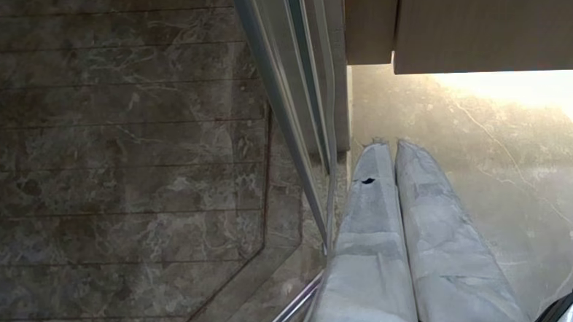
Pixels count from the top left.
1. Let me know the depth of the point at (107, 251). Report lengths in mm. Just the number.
808
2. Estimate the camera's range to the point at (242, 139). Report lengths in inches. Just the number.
34.5
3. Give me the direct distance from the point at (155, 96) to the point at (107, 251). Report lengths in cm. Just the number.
30.3
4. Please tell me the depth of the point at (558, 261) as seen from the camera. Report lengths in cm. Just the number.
71.1
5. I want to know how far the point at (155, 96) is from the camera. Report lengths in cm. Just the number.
93.9
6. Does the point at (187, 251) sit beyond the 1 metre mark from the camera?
No
